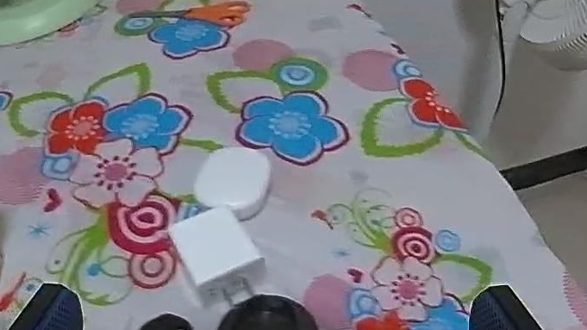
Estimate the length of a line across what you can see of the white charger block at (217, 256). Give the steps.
Physical size ≈ 3.8 cm
Opposite edges: (186, 272), (250, 240)
Size in the image = √((250 - 186)² + (272 - 240)²) = 72 px
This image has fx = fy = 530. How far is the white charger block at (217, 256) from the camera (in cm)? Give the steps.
Depth = focal length × physical size / size in the image = 530 × 3.8 / 72 = 28.0 cm
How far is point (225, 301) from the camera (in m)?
0.279
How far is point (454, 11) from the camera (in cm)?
85.3
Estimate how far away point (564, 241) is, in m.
1.153
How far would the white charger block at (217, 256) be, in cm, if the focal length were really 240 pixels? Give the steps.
Depth = focal length × physical size / size in the image = 240 × 3.8 / 72 = 12.7 cm
